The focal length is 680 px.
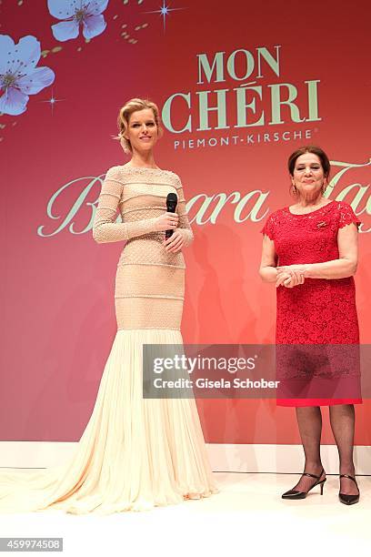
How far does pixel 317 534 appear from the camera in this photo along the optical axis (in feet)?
8.00

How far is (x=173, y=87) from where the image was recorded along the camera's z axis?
4059 mm

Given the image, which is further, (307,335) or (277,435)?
(277,435)

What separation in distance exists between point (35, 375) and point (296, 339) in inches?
69.5

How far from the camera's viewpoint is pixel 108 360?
321 cm

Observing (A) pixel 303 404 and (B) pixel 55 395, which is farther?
(B) pixel 55 395

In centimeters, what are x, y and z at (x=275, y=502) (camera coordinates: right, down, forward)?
(40, 98, 298)

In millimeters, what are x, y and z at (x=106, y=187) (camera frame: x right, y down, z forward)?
(-370, -425, 3203)

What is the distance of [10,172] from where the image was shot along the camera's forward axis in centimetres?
429

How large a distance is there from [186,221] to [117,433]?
108cm

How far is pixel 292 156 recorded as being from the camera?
3.28 m

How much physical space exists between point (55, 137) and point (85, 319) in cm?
114

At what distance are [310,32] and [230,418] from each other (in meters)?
2.24

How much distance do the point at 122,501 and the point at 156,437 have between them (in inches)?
12.3

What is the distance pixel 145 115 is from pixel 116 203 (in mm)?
452

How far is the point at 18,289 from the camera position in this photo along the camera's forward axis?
13.9 feet

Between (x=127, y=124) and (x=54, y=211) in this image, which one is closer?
(x=127, y=124)

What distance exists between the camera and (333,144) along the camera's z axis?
3826 mm

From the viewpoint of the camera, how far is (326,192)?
12.5 ft

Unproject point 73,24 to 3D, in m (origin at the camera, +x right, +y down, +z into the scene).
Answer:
(-0.70, -1.58, 4.24)

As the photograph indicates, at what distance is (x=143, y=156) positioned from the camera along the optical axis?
3.30 metres
